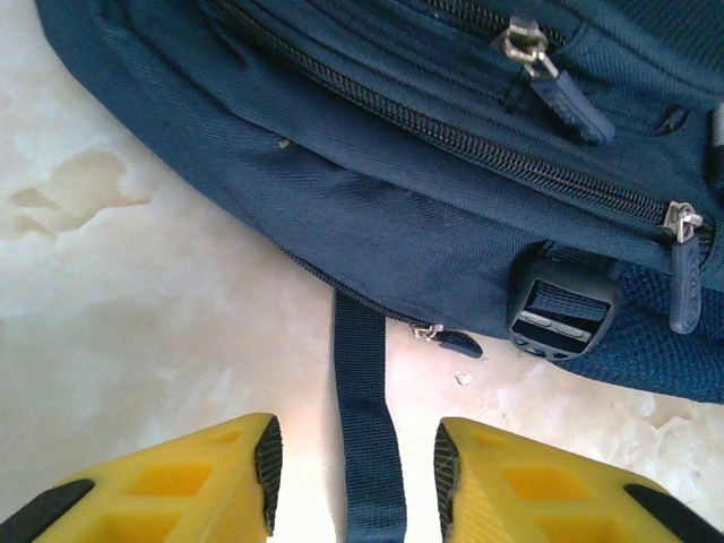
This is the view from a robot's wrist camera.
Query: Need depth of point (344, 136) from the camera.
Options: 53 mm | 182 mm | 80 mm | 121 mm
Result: 121 mm
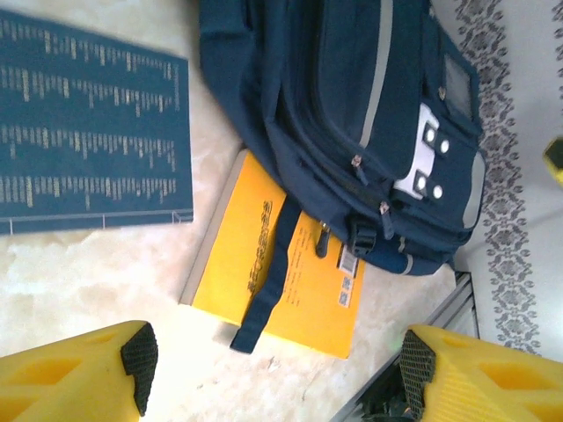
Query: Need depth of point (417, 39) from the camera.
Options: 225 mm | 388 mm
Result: 388 mm
